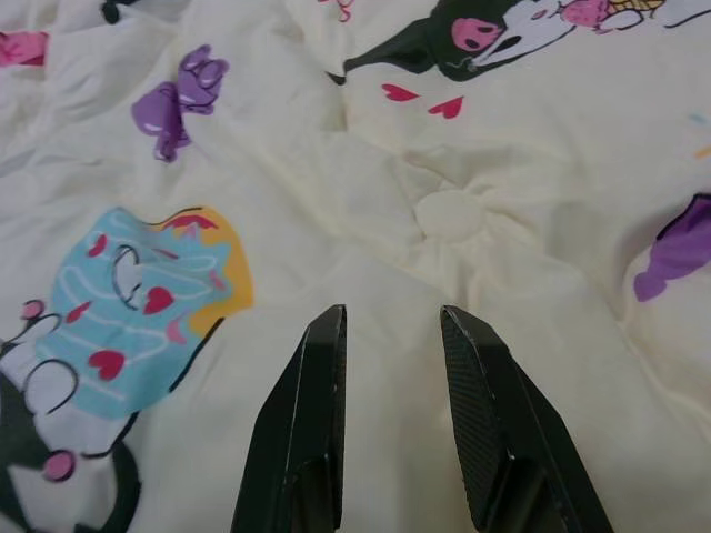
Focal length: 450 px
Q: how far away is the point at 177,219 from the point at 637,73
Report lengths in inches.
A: Estimated: 11.4 inches.
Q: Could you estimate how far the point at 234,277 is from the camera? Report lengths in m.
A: The depth is 0.240 meters.
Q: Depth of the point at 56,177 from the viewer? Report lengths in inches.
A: I'd estimate 13.2 inches.
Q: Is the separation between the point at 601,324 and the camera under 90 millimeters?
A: Nope.
